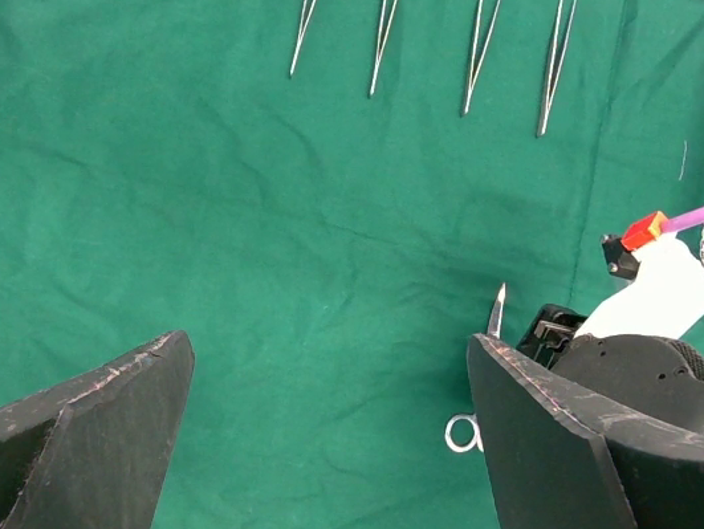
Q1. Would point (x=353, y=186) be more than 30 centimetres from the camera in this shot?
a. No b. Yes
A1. b

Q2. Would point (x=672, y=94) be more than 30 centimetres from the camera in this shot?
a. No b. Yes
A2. b

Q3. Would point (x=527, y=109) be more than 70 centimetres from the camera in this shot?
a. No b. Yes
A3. a

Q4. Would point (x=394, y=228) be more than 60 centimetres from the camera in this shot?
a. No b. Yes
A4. a

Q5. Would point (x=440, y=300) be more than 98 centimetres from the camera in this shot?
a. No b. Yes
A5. a

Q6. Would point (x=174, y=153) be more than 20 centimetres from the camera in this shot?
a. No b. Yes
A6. b

